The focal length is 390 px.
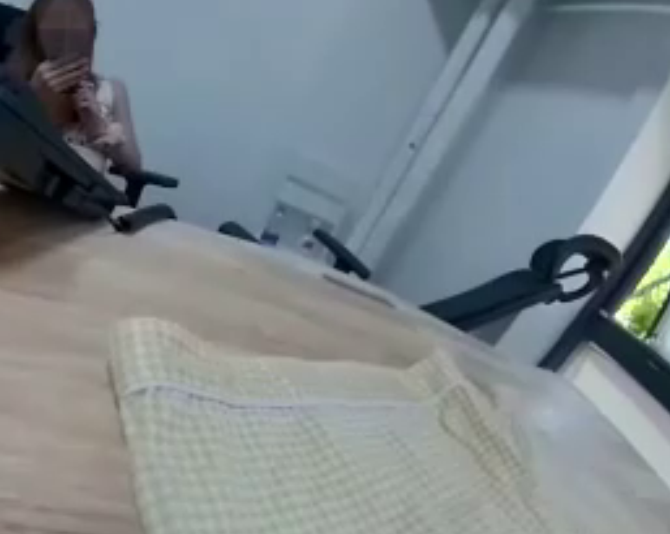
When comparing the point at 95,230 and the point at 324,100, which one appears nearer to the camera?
the point at 95,230

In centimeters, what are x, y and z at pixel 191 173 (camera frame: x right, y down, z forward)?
(-59.7, -42.8, 169.4)

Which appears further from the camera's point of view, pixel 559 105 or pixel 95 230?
pixel 559 105

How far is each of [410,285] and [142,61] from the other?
1416 mm

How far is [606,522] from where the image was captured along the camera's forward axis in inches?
11.02

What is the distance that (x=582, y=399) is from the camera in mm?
761

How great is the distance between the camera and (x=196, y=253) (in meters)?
0.360

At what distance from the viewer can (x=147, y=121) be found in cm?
156.1

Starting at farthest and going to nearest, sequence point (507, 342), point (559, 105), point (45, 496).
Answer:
point (559, 105) → point (507, 342) → point (45, 496)

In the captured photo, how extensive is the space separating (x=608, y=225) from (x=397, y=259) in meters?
0.908

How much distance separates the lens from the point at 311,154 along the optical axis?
186.2cm

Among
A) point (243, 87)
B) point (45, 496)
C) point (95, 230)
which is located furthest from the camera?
point (243, 87)

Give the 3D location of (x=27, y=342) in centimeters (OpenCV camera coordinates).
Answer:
(-13.9, 2.5, 14.5)

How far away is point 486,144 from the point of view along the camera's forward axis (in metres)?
1.658

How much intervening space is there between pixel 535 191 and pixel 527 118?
0.351 metres

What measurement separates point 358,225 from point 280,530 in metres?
1.773

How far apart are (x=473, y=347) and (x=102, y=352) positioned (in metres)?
0.532

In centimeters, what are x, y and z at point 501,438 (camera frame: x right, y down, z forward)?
(13.0, 12.0, 27.1)

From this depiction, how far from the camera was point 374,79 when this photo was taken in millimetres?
1850

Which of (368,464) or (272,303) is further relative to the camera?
(272,303)

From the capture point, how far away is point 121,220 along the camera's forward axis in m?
0.327

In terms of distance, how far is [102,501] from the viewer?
3.74 inches

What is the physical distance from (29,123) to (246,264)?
0.786 feet
